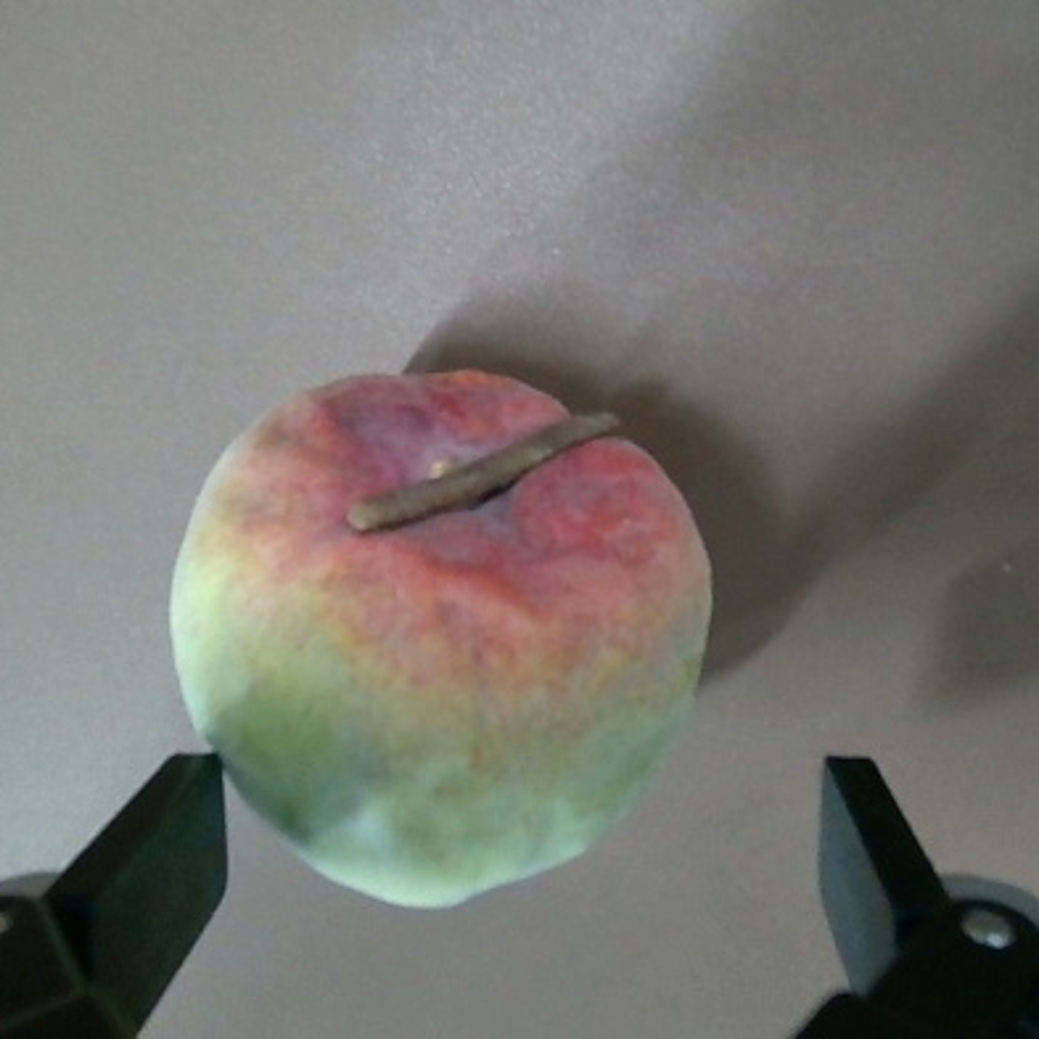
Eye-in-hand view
Input: For a two-finger grasp, how wide is the peach @ <445, 630>?
Output: roughly 7.5 cm
Input: Tell me the distance between the camera and the peach @ <445, 630>.
Output: roughly 13.1 cm
